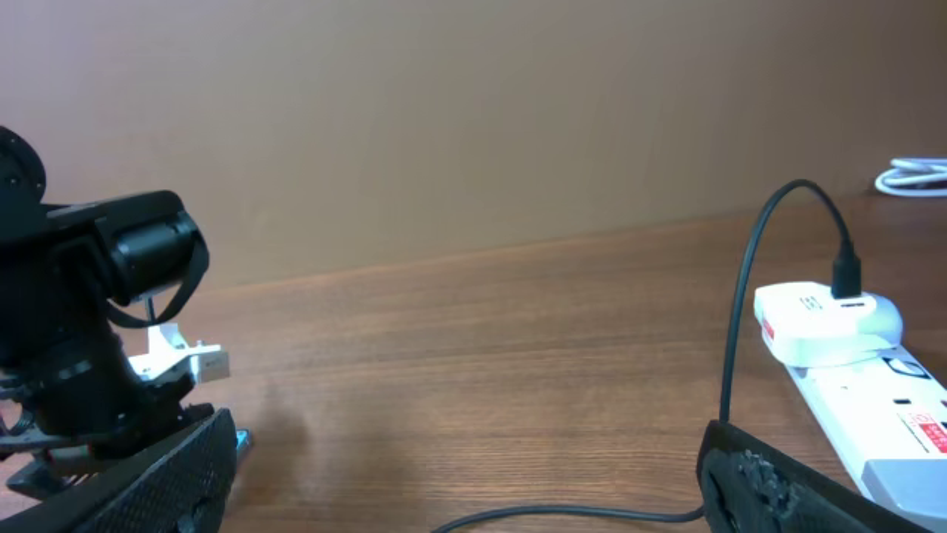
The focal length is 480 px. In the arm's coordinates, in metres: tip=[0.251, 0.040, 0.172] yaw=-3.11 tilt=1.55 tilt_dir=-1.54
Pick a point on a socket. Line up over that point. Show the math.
Socket: at (873, 400)
Where the gripper would land: below the image
Error right in the image ≈ 0.195 m
Error up in the image ≈ 0.139 m
Image right, in the arm's axes = (cos(yaw), sin(yaw)) = (cos(-3.11), sin(-3.11)) = (-1.000, -0.032)
Image up, in the arm's axes = (-sin(yaw), cos(yaw)) = (0.032, -1.000)
Move = error right · image right + error up · image up = 0.195 · (-1.000, -0.032) + 0.139 · (0.032, -1.000) = (-0.191, -0.145) m
New position = tip + move = (0.251, 0.040) + (-0.191, -0.145) = (0.060, -0.105) m
Length of the move = √((-0.191)² + (-0.145)²) = 0.240 m
Lined up already (within 0.02 m)? 0.240 ≥ 0.02, so no
